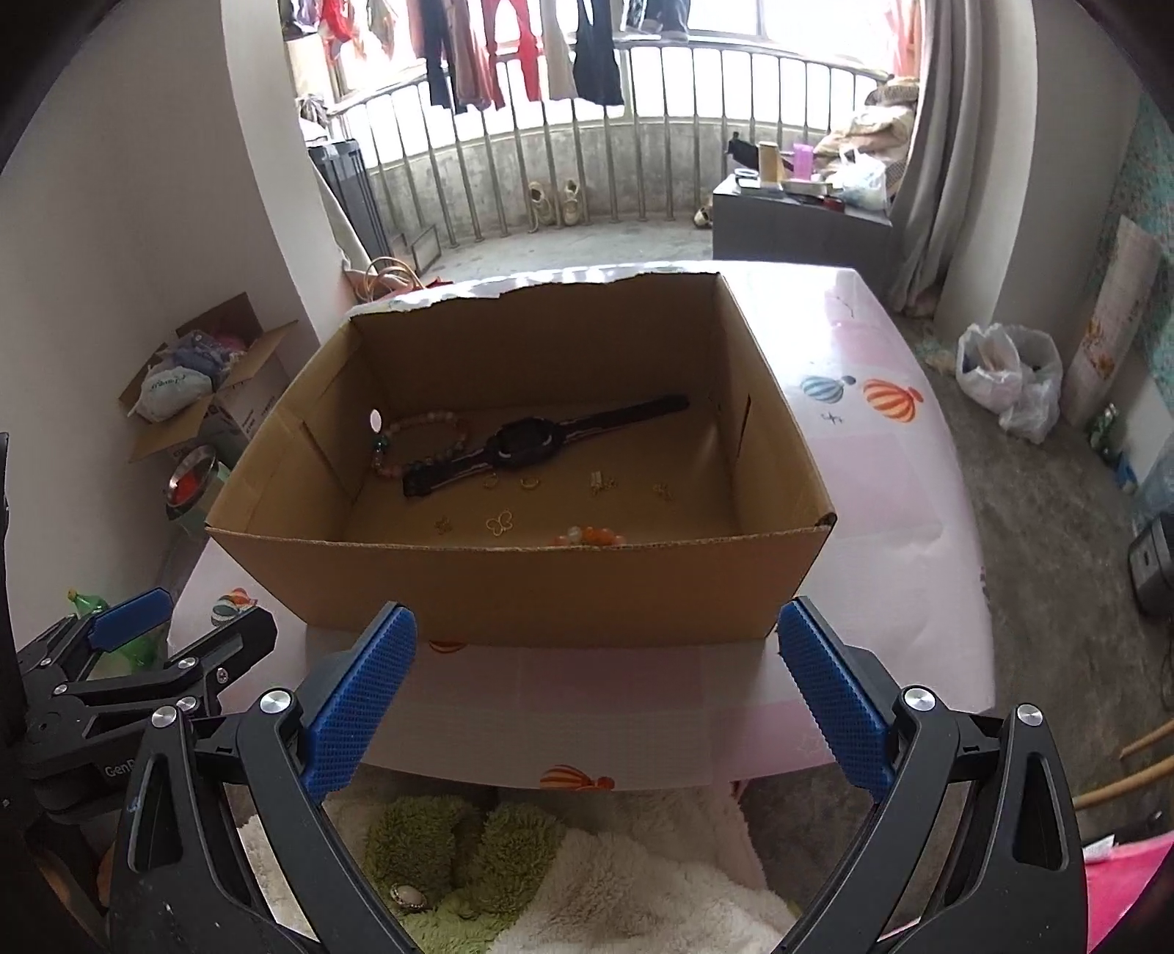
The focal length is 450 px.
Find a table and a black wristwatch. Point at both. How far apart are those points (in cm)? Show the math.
Table: pixel (902, 514), depth ≈ 26.9 cm
Black wristwatch: pixel (524, 443), depth ≈ 32.5 cm
Gap across the image ≈ 27.4 cm
Depth gap = 32.5 − 26.9 = 5.6 cm
Straight-line distance = √(gap across the image² + depth gap²) = √(27.4² + 5.6²) = 28.0 cm
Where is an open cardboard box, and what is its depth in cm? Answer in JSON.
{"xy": [513, 580], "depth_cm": 17.4}
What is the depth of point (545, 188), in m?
1.899
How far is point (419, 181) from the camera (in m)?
1.795
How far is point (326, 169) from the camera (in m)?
1.004
